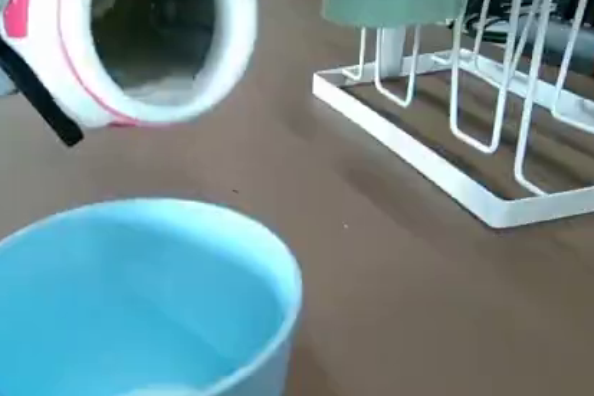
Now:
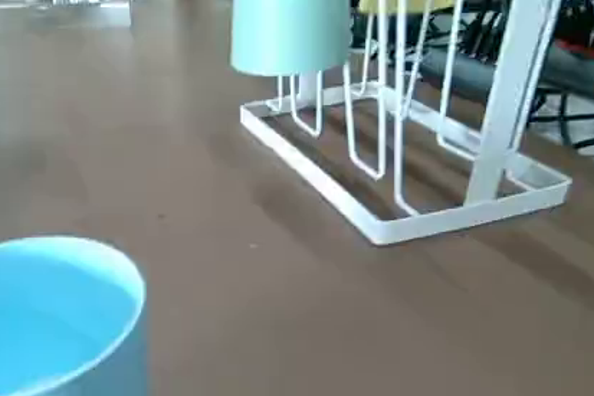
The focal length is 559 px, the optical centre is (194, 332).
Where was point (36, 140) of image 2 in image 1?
hidden
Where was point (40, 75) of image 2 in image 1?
hidden
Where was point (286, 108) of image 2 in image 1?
[368, 77]
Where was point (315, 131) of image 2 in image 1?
[405, 102]
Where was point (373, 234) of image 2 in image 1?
[488, 215]
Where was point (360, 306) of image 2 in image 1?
[485, 300]
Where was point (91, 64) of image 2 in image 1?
hidden
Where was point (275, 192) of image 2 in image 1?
[363, 167]
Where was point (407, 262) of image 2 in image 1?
[534, 250]
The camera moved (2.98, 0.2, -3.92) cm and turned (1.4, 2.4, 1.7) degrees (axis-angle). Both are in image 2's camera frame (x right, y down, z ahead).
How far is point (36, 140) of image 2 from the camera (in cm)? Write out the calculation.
In image 1: hidden, so can't triangulate
Depth ≈ 48.9 cm
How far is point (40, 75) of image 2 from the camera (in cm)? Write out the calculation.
In image 1: hidden, so can't triangulate
Depth ≈ 64.9 cm
